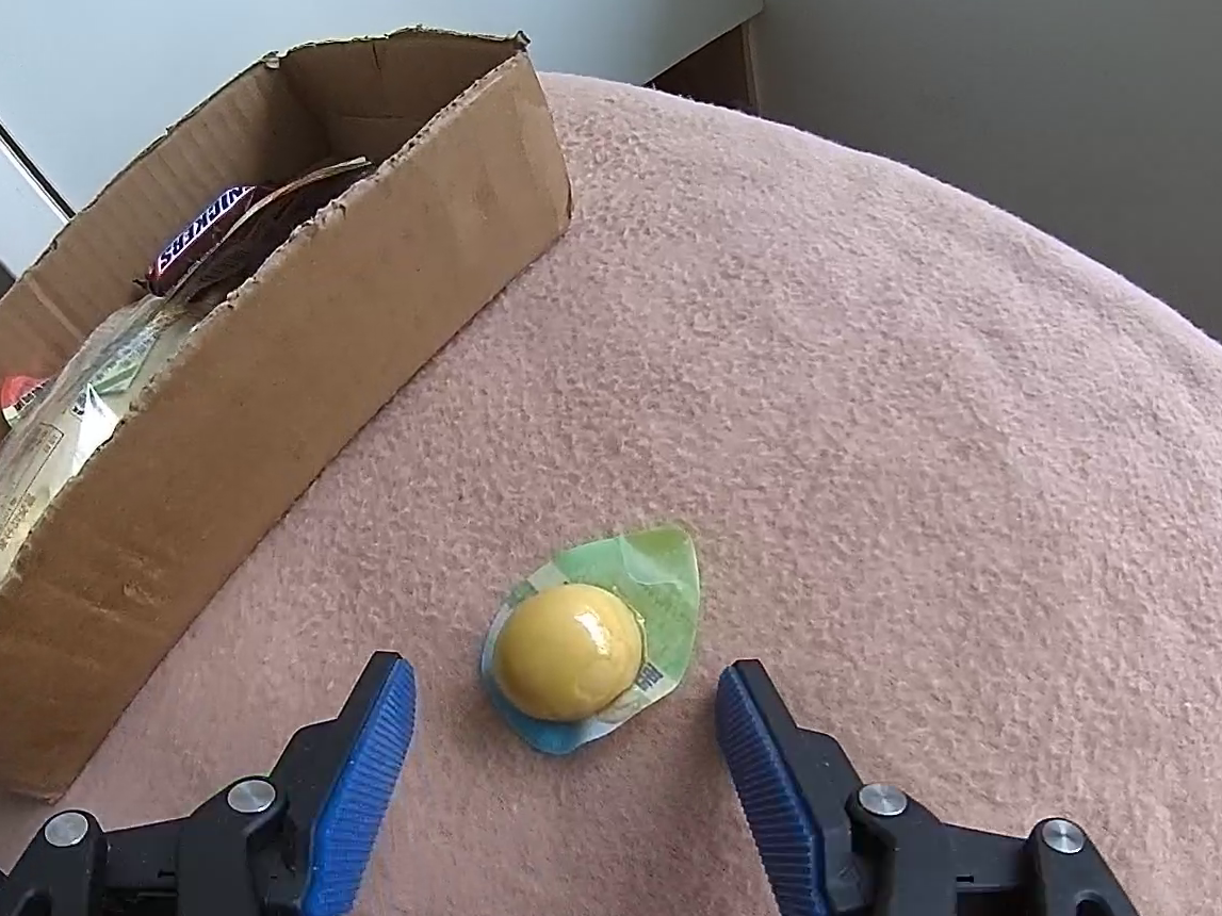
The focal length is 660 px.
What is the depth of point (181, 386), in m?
0.12
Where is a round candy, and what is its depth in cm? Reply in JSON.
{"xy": [570, 644], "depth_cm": 11.6}
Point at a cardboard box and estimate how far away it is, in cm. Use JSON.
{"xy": [292, 365], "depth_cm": 13.9}
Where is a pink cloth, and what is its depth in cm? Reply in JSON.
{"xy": [1014, 534], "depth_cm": 11.6}
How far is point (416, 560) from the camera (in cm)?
15.0
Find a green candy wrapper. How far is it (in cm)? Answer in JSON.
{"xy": [648, 567], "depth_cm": 12.9}
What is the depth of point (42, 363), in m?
0.21
